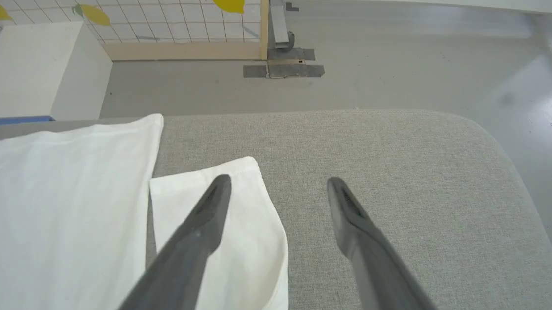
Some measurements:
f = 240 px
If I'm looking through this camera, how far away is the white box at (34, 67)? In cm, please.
53.9
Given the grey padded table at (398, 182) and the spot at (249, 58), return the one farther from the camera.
spot at (249, 58)
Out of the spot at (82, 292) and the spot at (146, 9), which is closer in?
spot at (82, 292)
